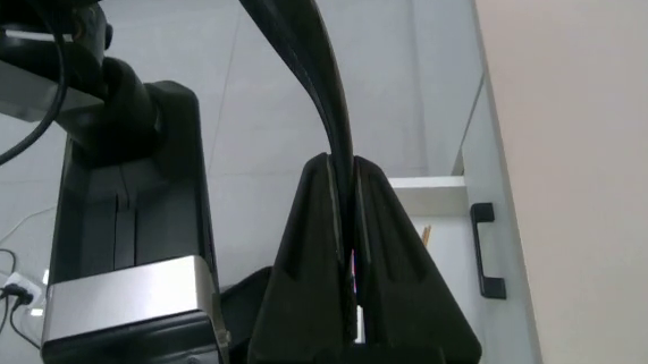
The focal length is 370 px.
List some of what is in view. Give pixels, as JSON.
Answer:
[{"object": "thin black curved utensil", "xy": [305, 53]}]

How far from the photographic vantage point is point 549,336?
0.232 m

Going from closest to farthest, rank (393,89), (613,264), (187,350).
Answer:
1. (613,264)
2. (187,350)
3. (393,89)

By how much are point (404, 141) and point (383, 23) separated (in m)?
0.503

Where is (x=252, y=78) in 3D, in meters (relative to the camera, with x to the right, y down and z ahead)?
(-0.286, -0.413, 1.461)

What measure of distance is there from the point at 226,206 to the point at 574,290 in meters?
1.136

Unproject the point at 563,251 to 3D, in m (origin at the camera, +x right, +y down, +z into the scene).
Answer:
(0.161, 0.047, 0.251)

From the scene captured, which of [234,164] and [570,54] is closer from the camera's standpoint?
[570,54]

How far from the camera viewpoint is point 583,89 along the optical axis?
0.983 ft

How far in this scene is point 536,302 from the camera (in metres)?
0.240

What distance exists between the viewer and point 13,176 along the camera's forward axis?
4.812 feet

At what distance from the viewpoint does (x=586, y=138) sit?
0.925 feet

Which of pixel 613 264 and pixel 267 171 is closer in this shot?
pixel 613 264

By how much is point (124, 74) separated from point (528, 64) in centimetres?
35.8

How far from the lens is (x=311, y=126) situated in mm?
1289

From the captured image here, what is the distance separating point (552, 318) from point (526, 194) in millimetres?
85

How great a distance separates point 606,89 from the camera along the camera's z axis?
11.69 inches

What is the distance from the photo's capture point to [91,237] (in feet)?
1.146
